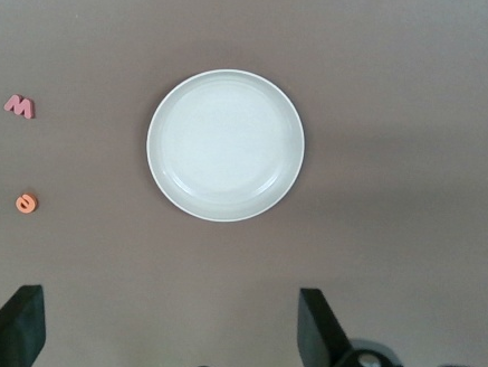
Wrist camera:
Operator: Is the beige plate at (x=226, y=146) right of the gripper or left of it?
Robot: Right
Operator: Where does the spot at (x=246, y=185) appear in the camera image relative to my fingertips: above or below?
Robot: Above
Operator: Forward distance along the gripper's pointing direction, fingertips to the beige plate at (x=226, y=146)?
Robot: 40.3 centimeters
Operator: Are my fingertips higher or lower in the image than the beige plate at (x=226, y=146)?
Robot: Lower
